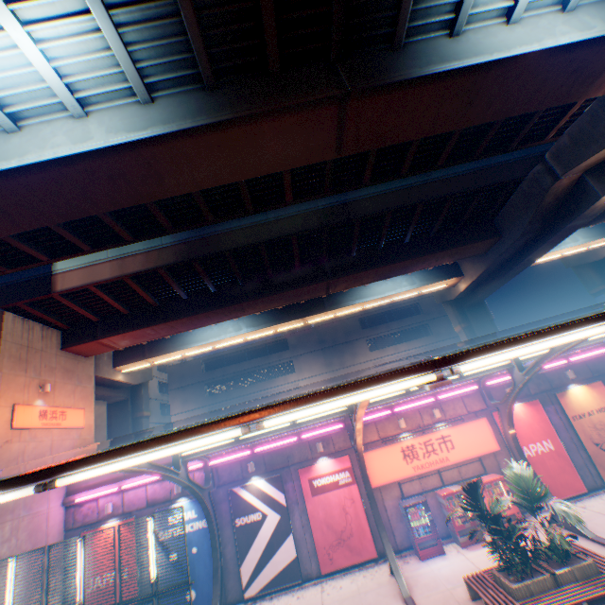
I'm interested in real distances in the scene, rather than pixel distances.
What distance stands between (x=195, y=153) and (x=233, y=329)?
16129 mm

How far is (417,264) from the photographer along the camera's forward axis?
1950 centimetres

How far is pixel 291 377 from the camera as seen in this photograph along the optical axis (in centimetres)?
3728

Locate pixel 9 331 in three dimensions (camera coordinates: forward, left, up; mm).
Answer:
(14508, 14032, -1383)

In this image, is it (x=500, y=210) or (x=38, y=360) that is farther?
(x=500, y=210)

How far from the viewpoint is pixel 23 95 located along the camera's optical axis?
24.7 feet

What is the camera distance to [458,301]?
28.1 metres

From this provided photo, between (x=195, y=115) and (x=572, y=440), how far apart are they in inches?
844

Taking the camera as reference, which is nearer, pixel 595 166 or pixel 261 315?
pixel 595 166

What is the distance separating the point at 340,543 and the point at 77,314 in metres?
18.3

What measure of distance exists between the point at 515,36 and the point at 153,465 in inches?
666

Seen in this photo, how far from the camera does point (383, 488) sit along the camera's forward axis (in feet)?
48.6

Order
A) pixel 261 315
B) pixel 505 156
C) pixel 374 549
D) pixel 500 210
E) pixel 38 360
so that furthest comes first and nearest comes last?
1. pixel 261 315
2. pixel 500 210
3. pixel 505 156
4. pixel 38 360
5. pixel 374 549

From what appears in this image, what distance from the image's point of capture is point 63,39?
6.76 meters

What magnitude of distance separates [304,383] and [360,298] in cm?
1733

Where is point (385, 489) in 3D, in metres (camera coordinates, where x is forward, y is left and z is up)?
(14.80, -4.05, -9.13)

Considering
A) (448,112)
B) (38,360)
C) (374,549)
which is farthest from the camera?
(38,360)

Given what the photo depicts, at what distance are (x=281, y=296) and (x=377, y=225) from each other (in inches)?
277

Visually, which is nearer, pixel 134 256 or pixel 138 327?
pixel 134 256

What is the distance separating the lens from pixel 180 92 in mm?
8258

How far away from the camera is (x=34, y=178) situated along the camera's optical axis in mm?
7863

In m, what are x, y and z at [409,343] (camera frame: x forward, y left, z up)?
(38.22, -13.56, -5.20)

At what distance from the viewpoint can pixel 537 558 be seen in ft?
29.2
